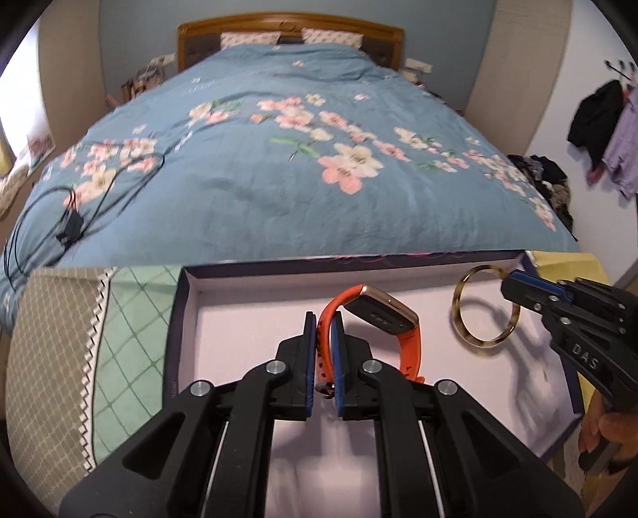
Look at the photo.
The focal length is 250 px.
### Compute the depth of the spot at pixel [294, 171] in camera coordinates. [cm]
34.1 centimetres or so.

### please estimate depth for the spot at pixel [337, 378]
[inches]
3.1 inches, roughly.

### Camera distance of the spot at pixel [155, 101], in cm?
About 64.9 centimetres.

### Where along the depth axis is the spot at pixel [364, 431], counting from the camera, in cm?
The depth is 11.4 centimetres.

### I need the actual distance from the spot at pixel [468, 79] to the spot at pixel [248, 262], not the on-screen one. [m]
Looks like 2.675 metres.

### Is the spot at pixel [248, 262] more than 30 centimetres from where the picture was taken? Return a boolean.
false

